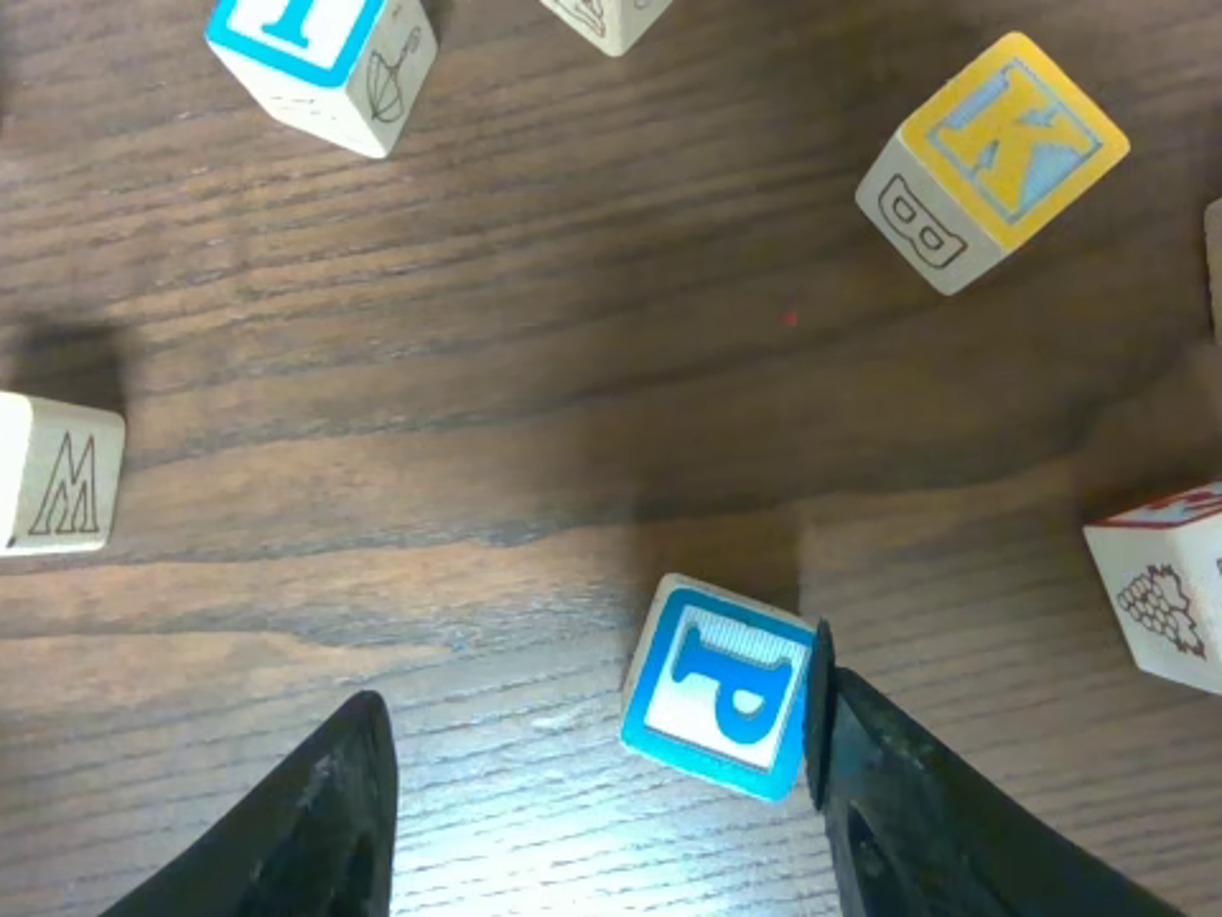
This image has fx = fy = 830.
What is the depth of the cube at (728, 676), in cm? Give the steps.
Actual size ≈ 3.0 cm
Endpoints: (696, 773), (753, 602)
Size in pixels = √((753 − 696)² + (773 − 602)²) = 180 px
Distance = focal length × actual size / size in pixels = 830 × 3.0 / 180 = 13.8 cm
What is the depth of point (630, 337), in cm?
17.6
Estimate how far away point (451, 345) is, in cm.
17.8
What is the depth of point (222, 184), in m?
0.184
